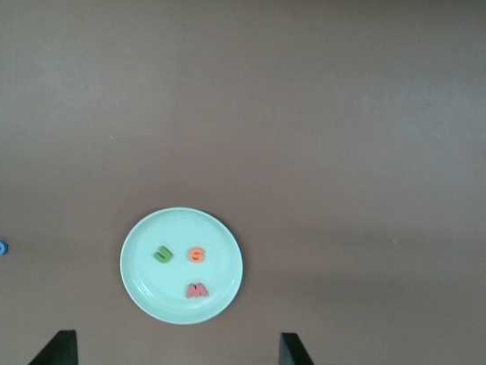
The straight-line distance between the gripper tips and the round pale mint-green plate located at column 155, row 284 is 43.0 centimeters.
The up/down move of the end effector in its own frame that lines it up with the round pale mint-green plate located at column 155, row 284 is 10.6 centimeters down.
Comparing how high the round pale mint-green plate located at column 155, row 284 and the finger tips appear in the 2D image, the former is higher.
